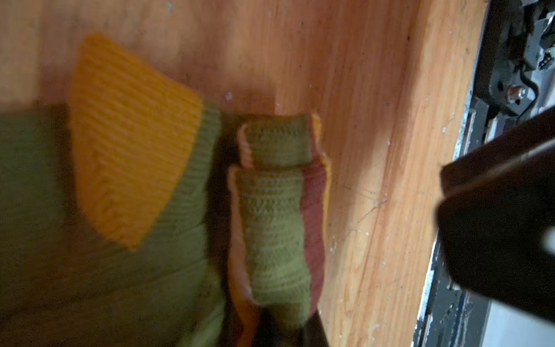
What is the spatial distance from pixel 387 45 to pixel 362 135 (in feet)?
0.152

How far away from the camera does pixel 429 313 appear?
18.2 cm

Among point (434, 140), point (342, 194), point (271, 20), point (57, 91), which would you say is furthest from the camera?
point (434, 140)

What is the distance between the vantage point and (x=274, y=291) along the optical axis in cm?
6.7

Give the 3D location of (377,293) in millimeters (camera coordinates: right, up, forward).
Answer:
(63, -70, 144)

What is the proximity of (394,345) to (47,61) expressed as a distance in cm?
22.1

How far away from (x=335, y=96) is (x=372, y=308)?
0.398 feet

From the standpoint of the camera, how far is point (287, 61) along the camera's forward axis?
99 mm

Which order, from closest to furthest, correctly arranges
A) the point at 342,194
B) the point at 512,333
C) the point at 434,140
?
the point at 342,194, the point at 434,140, the point at 512,333

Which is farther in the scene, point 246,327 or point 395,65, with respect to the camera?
point 395,65

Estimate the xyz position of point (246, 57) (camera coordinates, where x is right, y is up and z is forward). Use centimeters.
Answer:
(-1.2, 4.1, 9.1)

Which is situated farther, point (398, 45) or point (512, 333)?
point (512, 333)

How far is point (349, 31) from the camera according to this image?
0.111 meters

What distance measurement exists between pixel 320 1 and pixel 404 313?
18.4 centimetres

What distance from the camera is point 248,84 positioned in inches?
3.66

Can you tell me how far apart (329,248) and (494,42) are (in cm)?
18.2

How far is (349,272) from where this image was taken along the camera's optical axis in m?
0.131

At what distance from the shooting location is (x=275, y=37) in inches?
3.76

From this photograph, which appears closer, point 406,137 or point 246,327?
point 246,327

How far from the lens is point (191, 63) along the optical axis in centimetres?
8.4

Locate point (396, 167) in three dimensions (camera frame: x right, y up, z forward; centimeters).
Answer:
(7.1, 0.3, 13.7)

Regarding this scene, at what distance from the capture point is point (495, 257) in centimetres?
3.9
